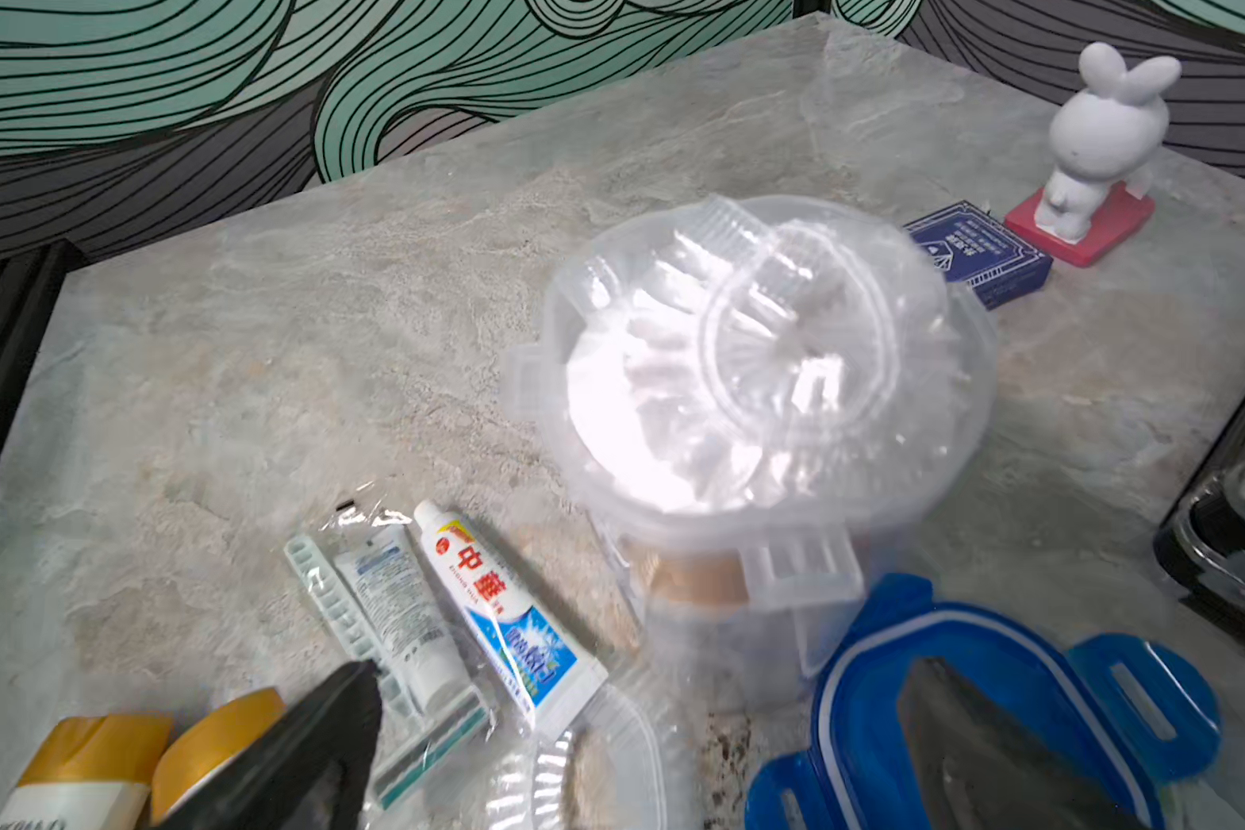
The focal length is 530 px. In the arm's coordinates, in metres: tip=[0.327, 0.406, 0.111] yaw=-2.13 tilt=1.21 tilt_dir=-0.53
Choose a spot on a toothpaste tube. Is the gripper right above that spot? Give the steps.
Toothpaste tube: pixel (550, 674)
Spot straight below the gripper: (659, 787)
Offset right in the image ≈ -0.037 m
Offset up in the image ≈ 0.030 m
Image right, in the arm's axes = (cos(yaw), sin(yaw)) = (cos(-2.13), sin(-2.13)) = (-0.531, -0.848)
Image up, in the arm's axes = (-sin(yaw), cos(yaw)) = (0.848, -0.531)
Move = offset right × image right + offset up × image up = -0.037 × (-0.531, -0.848) + 0.030 × (0.848, -0.531) = (0.045, 0.015) m
Target = tip + move = (0.327, 0.406) + (0.045, 0.015) = (0.372, 0.421) m
Distance to move = √(0.045² + 0.015²) = 0.047 m
Lined up (within 0.02 m)? 0.047 ≥ 0.02, so no
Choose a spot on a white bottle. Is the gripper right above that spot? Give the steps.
White bottle: pixel (69, 816)
Spot straight below the gripper: (659, 787)
Offset right in the image ≈ -0.188 m
Offset up in the image ≈ -0.008 m
Image right, in the arm's axes = (cos(yaw), sin(yaw)) = (cos(-2.13), sin(-2.13)) = (-0.531, -0.848)
Image up, in the arm's axes = (-sin(yaw), cos(yaw)) = (0.848, -0.531)
Move = offset right × image right + offset up × image up = -0.188 × (-0.531, -0.848) + (-0.008) × (0.848, -0.531) = (0.093, 0.164) m
Target = tip + move = (0.327, 0.406) + (0.093, 0.164) = (0.420, 0.570) m
Distance to move = √(0.093² + 0.164²) = 0.189 m
Lined up (within 0.02 m)? 0.189 ≥ 0.02, so no
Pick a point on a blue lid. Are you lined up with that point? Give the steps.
Blue lid: pixel (851, 783)
Spot straight below the gripper: (659, 787)
Offset right in the image ≈ 0.057 m
Offset up in the image ≈ -0.001 m
Image right, in the arm's axes = (cos(yaw), sin(yaw)) = (cos(-2.13), sin(-2.13)) = (-0.531, -0.848)
Image up, in the arm's axes = (-sin(yaw), cos(yaw)) = (0.848, -0.531)
Move = offset right × image right + offset up × image up = 0.057 × (-0.531, -0.848) + (-0.001) × (0.848, -0.531) = (-0.031, -0.048) m
Target = tip + move = (0.327, 0.406) + (-0.031, -0.048) = (0.296, 0.358) m
Distance to move = √((-0.031)² + (-0.048)²) = 0.057 m
Lined up (within 0.02 m)? 0.057 ≥ 0.02, so no
